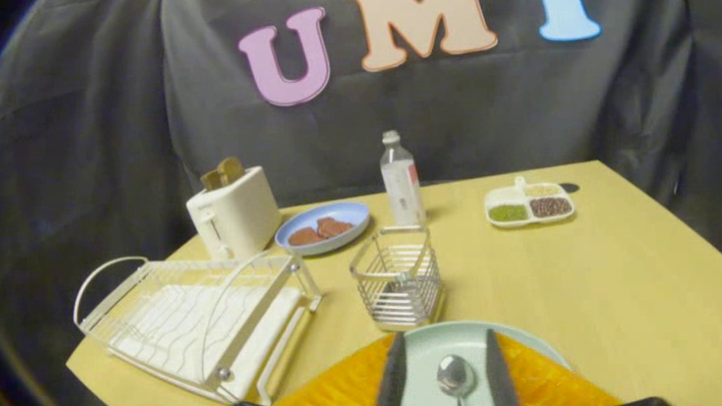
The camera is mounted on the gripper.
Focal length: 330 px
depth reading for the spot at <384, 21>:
76.0cm.
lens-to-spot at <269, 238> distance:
75.6cm.
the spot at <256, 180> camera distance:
75.1cm.
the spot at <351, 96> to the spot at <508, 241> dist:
62.6cm.
